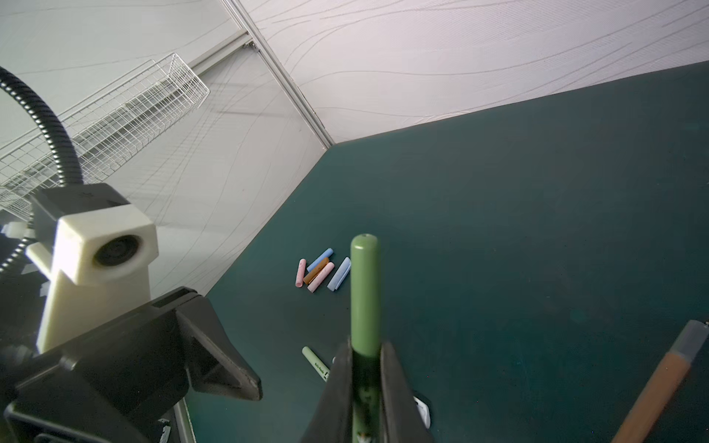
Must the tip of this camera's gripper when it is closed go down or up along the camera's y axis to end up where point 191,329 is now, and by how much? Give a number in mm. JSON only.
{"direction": "down", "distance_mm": 22}

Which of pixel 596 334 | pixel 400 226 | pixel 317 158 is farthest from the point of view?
pixel 317 158

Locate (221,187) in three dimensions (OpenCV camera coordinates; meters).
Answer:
(-0.421, -0.071, 0.720)

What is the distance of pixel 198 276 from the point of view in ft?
2.264

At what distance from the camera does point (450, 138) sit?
1.715 ft

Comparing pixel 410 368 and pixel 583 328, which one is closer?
pixel 583 328

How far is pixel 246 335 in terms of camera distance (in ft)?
1.518

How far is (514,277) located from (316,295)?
0.301m

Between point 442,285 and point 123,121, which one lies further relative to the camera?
point 123,121

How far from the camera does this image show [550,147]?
37.0 centimetres

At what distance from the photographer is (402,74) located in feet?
1.921

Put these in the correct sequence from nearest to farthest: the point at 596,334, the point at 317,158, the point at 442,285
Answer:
1. the point at 596,334
2. the point at 442,285
3. the point at 317,158

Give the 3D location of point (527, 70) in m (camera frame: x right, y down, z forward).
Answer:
(0.287, -0.242, 0.449)

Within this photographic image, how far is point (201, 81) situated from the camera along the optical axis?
0.638 metres

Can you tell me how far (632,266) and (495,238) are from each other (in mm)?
123

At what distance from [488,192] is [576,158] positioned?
113 mm

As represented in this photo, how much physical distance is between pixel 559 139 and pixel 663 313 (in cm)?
25.2

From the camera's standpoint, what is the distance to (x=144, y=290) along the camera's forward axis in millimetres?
166

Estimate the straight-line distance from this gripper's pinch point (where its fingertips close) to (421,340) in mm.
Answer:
218

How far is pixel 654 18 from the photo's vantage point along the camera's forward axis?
33.2 centimetres

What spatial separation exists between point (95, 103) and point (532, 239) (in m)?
0.860

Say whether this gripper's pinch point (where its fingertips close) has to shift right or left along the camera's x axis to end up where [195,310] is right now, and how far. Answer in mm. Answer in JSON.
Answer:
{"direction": "left", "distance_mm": 121}

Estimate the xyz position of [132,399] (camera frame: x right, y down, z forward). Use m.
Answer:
(-0.149, 0.110, 0.157)

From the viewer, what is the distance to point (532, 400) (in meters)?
0.206

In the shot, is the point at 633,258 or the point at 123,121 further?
the point at 123,121

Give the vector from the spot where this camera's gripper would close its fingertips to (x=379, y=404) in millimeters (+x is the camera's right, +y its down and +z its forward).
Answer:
(5, 3, -20)

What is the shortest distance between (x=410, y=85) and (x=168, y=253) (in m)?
0.729
